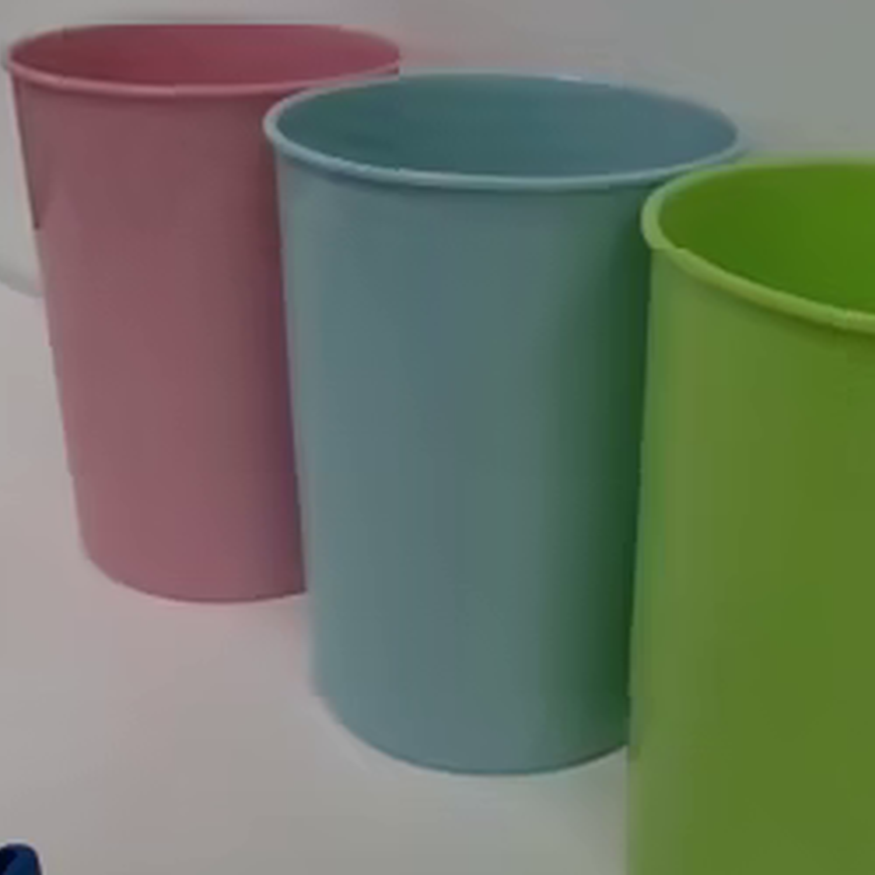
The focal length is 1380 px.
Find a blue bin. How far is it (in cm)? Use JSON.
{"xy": [463, 313], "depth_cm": 42.0}
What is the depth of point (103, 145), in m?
0.514
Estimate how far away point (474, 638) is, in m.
0.477
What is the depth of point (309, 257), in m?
0.442
